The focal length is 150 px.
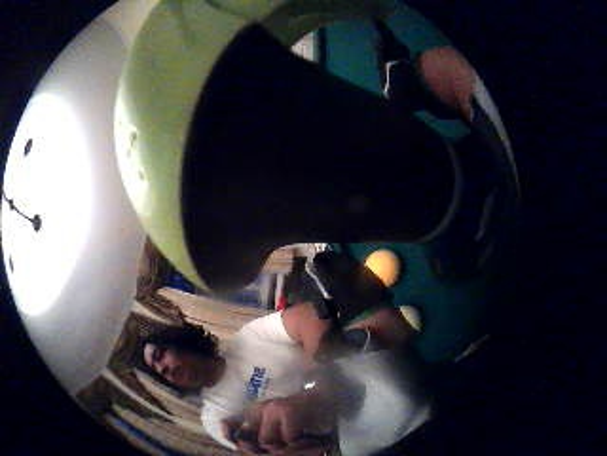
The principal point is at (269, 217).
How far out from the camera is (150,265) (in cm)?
223.2

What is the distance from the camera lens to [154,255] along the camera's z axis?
7.618ft

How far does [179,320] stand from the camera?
6.425 ft

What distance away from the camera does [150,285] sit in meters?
2.08
